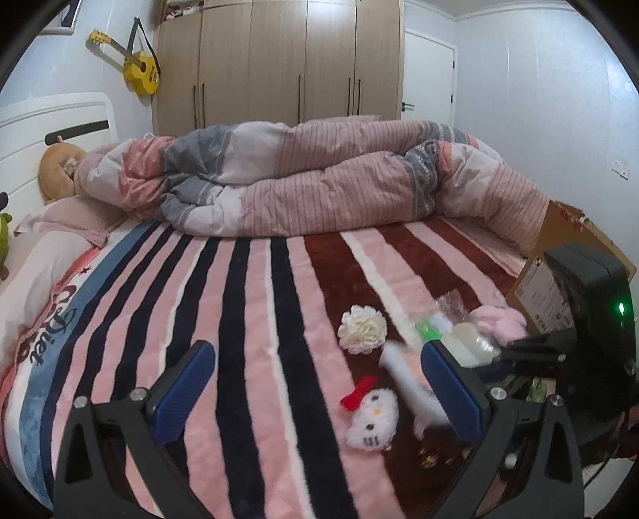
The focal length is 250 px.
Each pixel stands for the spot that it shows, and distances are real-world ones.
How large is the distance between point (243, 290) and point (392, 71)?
7.441ft

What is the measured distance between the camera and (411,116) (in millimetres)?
2256

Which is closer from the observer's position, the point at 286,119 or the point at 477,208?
the point at 477,208

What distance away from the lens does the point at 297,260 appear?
0.407m

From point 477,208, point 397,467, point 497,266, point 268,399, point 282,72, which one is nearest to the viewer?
point 397,467

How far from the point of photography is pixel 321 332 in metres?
0.281

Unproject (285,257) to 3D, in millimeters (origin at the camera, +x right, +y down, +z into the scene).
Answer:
(-58, -22, 421)

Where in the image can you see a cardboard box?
[530, 287]

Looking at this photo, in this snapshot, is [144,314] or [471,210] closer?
[144,314]

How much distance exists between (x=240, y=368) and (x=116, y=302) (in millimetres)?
265

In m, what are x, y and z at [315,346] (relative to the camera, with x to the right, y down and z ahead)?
(-0.004, 0.085, 0.264)

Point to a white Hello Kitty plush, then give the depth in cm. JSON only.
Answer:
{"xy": [372, 418], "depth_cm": 16.2}

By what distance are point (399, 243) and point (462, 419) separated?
0.415 meters

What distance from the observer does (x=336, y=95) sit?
1644mm

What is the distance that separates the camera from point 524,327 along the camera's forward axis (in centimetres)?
21.3

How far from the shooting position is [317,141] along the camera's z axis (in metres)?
0.495

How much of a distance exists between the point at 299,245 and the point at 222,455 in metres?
0.370

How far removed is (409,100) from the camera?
2.125 m

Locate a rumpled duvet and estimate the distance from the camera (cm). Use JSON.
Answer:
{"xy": [320, 179], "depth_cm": 51.1}

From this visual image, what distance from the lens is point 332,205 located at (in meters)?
0.485

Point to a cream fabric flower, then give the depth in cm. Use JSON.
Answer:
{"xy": [362, 329], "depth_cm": 24.9}
